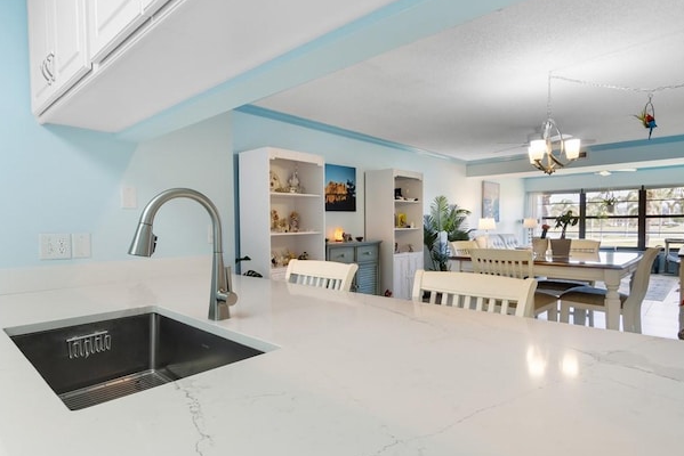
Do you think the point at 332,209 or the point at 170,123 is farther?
the point at 332,209

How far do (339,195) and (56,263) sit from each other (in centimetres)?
319

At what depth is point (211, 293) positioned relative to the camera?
1.17 m

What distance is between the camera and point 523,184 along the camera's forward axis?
9.77 m

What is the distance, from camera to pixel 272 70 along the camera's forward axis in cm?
124

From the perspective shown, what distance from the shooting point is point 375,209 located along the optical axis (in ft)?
16.4

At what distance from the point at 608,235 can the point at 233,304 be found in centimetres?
1006

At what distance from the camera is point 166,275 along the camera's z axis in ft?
7.00

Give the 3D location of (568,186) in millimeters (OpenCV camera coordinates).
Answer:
(5328, -981, 9359)

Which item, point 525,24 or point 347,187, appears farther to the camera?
point 347,187

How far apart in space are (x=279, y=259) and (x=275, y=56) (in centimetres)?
273

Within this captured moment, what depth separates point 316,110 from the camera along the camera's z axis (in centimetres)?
394

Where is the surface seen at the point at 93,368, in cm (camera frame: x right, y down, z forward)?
(-79, 45, 126)

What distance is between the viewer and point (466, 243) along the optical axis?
14.5ft

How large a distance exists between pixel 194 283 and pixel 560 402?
5.39 ft

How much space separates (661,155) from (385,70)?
4.73 m

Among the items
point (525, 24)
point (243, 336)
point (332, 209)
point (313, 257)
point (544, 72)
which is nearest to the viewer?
point (243, 336)

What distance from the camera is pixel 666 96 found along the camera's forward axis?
3.62 m

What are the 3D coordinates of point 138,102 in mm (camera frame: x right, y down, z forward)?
(-774, -481, 1528)

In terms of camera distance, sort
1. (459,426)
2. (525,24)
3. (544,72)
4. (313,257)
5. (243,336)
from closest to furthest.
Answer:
1. (459,426)
2. (243,336)
3. (525,24)
4. (544,72)
5. (313,257)

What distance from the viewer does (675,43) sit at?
2.57 m

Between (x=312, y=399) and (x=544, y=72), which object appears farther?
(x=544, y=72)

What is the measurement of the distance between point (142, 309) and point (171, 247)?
871 millimetres
